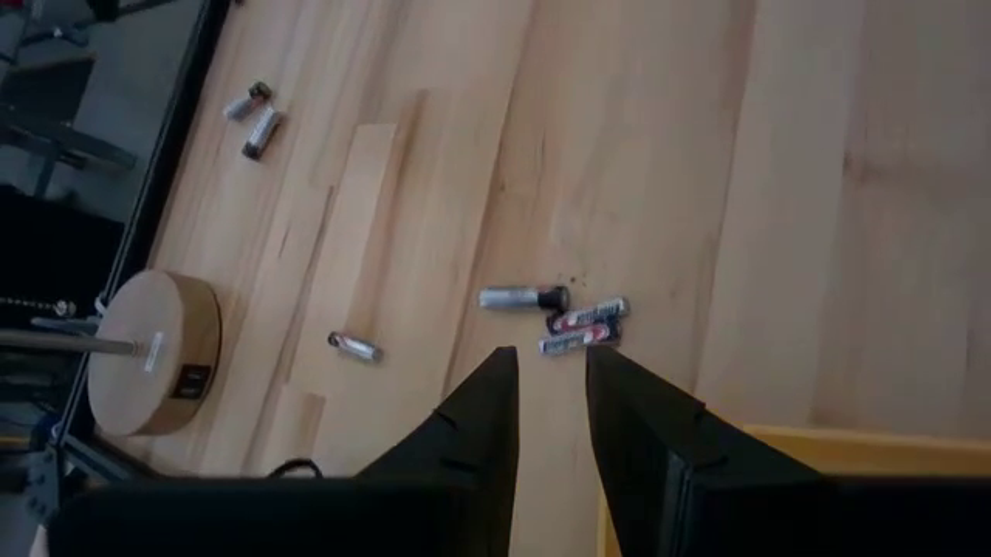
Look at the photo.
If I'm looking into the lens and want the silvery battery located at column 573, row 319 moved next to the silver battery located at column 346, row 342, do I move it to my left or right?

right

Which vertical edge of the picture, right or left, is nearest to the silver battery located at column 346, row 342?

left

